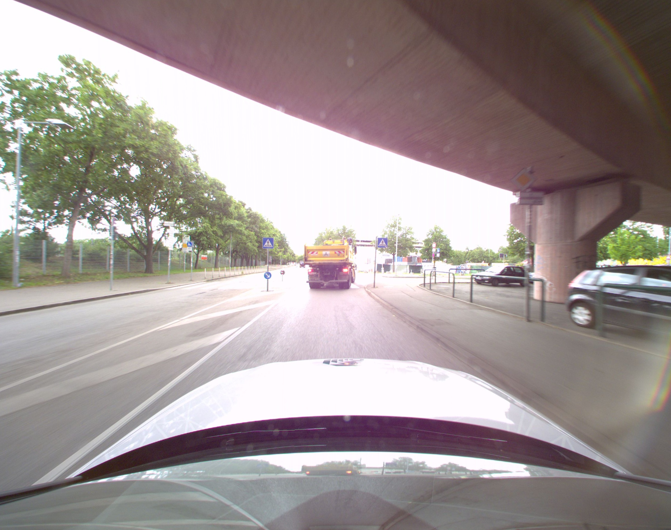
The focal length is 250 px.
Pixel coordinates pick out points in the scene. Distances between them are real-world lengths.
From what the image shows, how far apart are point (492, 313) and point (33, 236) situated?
86.9 ft

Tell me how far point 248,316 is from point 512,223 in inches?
488

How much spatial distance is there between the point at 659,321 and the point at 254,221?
212ft

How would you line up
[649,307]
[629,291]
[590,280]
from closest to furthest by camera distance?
[649,307] → [629,291] → [590,280]

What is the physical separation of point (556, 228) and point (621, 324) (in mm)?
6653

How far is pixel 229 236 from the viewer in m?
47.3

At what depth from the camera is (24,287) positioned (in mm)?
12679

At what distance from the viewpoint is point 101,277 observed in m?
18.4

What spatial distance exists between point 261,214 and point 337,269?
2161 inches

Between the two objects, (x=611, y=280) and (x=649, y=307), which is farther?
(x=611, y=280)

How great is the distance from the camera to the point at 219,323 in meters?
6.33

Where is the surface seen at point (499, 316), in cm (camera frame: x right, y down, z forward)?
(412, 135, 650)

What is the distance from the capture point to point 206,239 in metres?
35.3

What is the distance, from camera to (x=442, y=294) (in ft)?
36.1

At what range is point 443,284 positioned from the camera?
16.4 meters

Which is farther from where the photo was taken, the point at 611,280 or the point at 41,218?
the point at 41,218

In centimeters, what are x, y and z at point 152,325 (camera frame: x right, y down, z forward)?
(-450, 147, 601)

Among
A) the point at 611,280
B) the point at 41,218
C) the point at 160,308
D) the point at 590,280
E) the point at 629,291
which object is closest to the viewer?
the point at 629,291

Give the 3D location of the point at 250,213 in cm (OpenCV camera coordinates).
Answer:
(-1986, -1102, 5594)

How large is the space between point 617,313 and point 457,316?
2.97 m

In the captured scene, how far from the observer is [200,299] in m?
10.4

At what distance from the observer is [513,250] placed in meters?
29.3

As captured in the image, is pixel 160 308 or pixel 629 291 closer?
pixel 629 291
